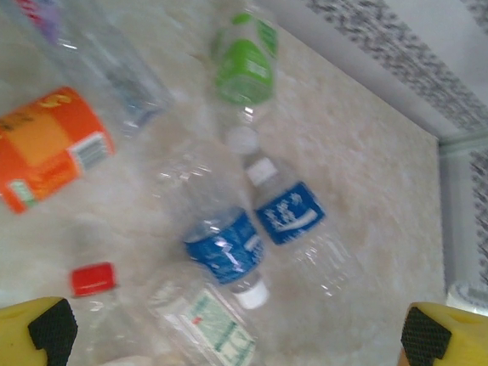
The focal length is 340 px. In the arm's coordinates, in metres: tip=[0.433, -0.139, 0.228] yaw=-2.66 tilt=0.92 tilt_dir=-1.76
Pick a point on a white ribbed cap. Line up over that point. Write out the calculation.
White ribbed cap: at (251, 300)
Going straight down, the gripper lands at: (74, 287)
Gap right in the image ≈ 0.152 m
Gap up in the image ≈ -0.015 m
Image right, in the arm's axes = (cos(yaw), sin(yaw)) = (cos(-2.66), sin(-2.66)) = (-0.886, -0.463)
Image up, in the arm's axes = (-sin(yaw), cos(yaw)) = (0.463, -0.886)
Move = gap right · image right + gap up · image up = 0.152 · (-0.886, -0.463) + (-0.015) · (0.463, -0.886) = (-0.142, -0.057) m
New position = tip + move = (0.433, -0.139) + (-0.142, -0.057) = (0.291, -0.196) m
Distance to move = √((-0.142)² + (-0.057)²) = 0.153 m
Lined up to begin with (within 0.02 m)? 0.153 ≥ 0.02, so no
